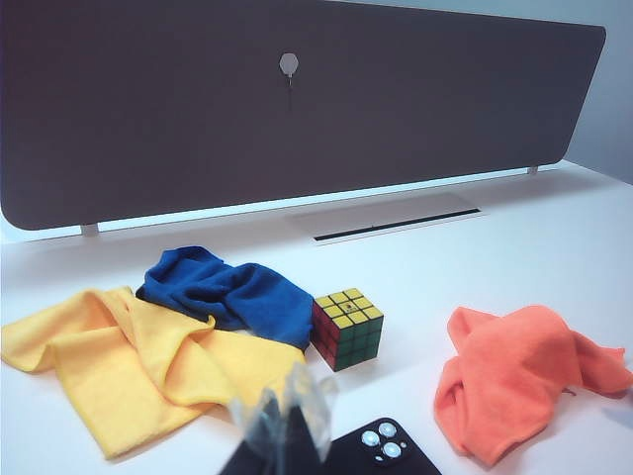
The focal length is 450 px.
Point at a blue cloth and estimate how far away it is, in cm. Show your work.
Pixel: (223, 289)
Edges: (219, 329), (237, 266)
Size in the image = √((237 - 219)² + (329 - 266)²) = 66 px
Real size ≈ 7.7 cm
Depth = focal length × real size / size in the image = 450 × 7.7 / 66 = 52.5 cm
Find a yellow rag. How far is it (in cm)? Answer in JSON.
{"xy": [129, 360], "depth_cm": 45.7}
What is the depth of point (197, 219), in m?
0.759
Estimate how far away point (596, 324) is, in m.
0.597
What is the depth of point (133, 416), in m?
0.402
